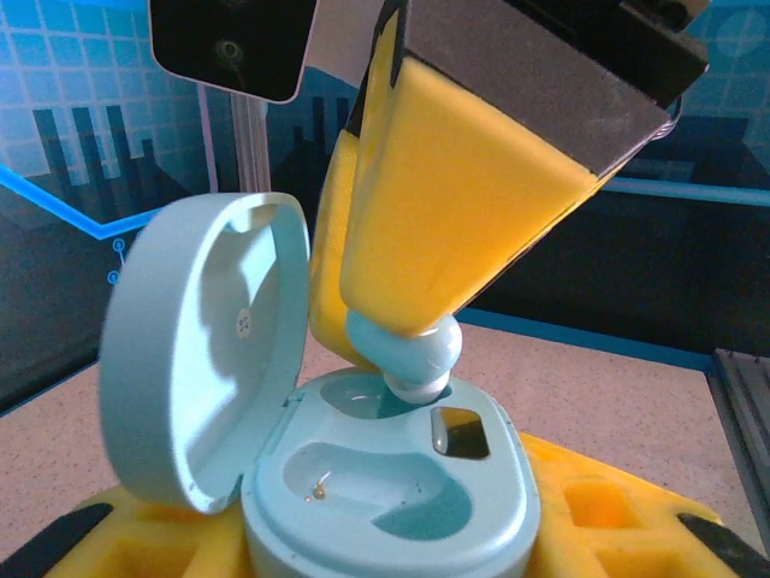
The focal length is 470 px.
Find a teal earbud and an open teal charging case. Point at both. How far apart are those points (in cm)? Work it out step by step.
Teal earbud: pixel (414, 354), depth ≈ 7.7 cm
Open teal charging case: pixel (398, 489), depth ≈ 6.2 cm
Gap in the image plane ≈ 1.6 cm
Depth gap = 7.7 - 6.2 = 1.5 cm
Distance = √(gap in the image plane² + depth gap²) = √(1.6² + 1.5²) = 2.2 cm
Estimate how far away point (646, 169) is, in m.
0.579
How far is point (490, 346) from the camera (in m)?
0.630
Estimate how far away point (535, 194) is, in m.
0.068
